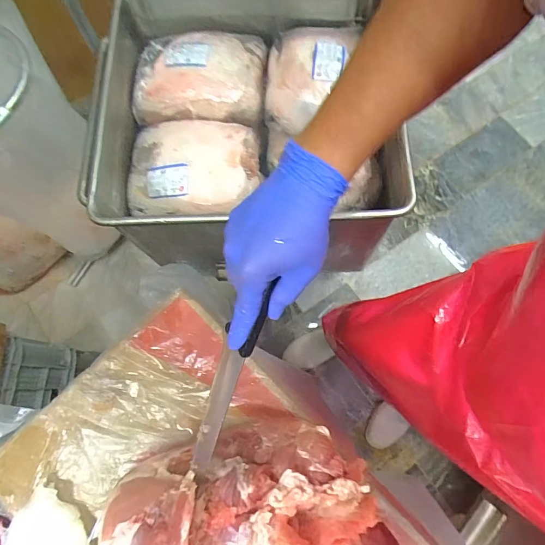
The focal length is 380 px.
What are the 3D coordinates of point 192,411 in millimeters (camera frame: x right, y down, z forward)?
(-119, 205, 560)

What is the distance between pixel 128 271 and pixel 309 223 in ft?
4.02

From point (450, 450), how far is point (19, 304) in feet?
4.42

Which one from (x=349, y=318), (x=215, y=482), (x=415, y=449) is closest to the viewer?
(x=215, y=482)

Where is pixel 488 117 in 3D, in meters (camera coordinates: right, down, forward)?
(0.855, -0.612, 1.504)

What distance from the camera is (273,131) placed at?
965 millimetres

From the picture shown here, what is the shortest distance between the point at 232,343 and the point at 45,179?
2.377 ft

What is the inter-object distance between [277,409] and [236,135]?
0.61 metres

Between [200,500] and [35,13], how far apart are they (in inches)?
56.94

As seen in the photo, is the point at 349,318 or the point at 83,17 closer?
the point at 349,318

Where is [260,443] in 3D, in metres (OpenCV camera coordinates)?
(-0.015, 0.208, 0.462)

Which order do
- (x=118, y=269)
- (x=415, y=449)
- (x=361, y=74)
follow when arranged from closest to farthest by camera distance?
(x=361, y=74), (x=415, y=449), (x=118, y=269)

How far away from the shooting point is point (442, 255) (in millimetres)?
1407

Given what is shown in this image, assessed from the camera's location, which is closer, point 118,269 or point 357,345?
point 357,345

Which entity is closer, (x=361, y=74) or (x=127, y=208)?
(x=361, y=74)

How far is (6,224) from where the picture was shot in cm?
101.0

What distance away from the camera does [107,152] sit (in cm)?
85.2

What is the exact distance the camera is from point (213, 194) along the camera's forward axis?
33.62 inches

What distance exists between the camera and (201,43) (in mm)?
917

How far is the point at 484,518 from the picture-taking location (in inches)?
36.06

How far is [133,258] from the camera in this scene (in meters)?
1.37

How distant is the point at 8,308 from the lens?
50.25 inches

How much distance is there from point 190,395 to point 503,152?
4.969 ft
